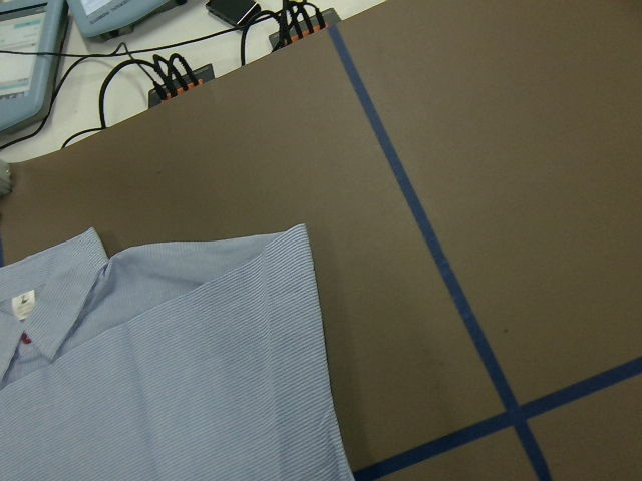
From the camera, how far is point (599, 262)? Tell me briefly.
Point (599, 262) lies at roughly 35.7 cm from the camera.
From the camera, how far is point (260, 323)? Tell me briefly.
Point (260, 323) lies at roughly 38.8 cm from the camera.
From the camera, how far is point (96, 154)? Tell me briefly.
Point (96, 154) lies at roughly 48.7 cm from the camera.
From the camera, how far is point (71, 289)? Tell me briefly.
Point (71, 289) lies at roughly 43.1 cm from the camera.
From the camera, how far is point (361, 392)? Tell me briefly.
Point (361, 392) lies at roughly 36.0 cm from the camera.
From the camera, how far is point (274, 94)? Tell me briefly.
Point (274, 94) lies at roughly 46.9 cm from the camera.
